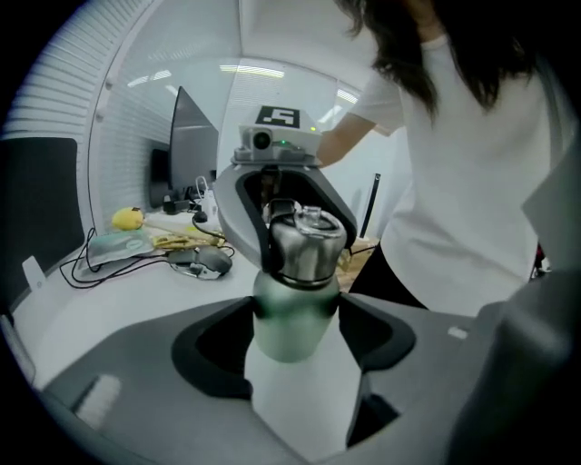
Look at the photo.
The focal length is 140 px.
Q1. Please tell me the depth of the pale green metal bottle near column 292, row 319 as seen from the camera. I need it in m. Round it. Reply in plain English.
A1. Estimated at 0.09 m.

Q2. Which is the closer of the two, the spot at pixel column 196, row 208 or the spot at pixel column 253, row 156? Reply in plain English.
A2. The spot at pixel column 253, row 156 is closest.

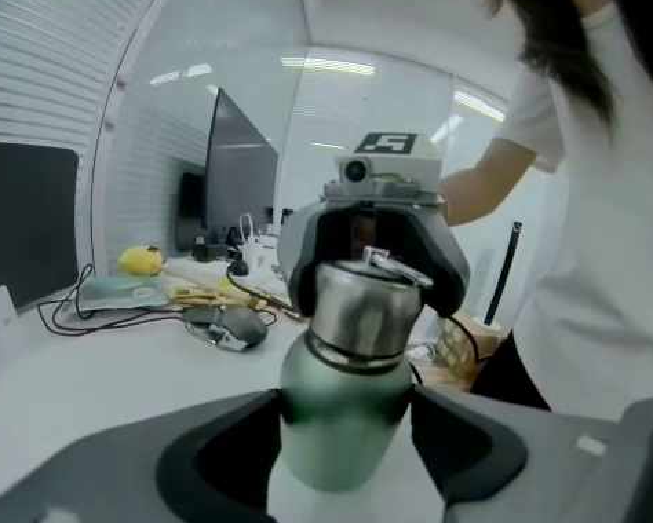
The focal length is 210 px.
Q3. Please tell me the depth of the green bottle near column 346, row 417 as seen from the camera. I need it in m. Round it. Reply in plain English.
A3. Estimated at 0.06 m.

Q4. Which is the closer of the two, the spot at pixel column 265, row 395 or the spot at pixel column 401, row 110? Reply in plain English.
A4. The spot at pixel column 265, row 395 is closest.

